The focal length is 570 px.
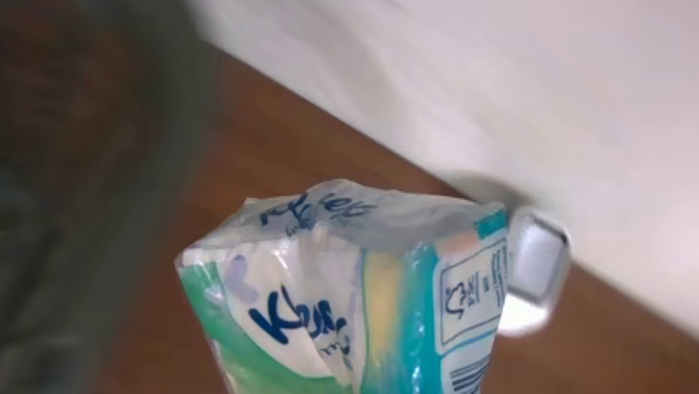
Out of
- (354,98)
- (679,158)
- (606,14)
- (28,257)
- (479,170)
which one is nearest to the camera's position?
(606,14)

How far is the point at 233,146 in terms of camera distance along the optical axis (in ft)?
1.782

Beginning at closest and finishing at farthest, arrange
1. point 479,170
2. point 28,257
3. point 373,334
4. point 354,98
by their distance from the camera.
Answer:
point 373,334
point 28,257
point 354,98
point 479,170

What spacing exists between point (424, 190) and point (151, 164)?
1.437ft

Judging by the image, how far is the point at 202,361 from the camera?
1.553 feet

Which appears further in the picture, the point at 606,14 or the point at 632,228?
the point at 632,228

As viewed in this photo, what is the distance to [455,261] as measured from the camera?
0.250ft

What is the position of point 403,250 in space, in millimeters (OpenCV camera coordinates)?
(7, 7, 73)

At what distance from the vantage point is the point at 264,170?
21.67 inches

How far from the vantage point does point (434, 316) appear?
7.4 cm

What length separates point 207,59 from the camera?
237 mm

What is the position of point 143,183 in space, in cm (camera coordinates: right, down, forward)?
(-7.7, -0.5, 22.4)

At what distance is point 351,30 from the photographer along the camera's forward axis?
49.0 centimetres

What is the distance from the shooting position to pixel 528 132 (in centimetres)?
52.6

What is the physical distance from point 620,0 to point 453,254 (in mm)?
372

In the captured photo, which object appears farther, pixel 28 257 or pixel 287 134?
pixel 287 134

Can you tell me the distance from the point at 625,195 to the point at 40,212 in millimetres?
523

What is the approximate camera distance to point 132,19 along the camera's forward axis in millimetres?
245

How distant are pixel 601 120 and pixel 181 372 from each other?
1.357ft

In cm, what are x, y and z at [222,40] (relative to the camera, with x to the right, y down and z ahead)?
(-11.7, -14.7, 56.3)

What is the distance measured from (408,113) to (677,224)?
31.8cm

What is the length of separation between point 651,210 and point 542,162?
0.136m

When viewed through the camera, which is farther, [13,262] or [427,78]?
[427,78]
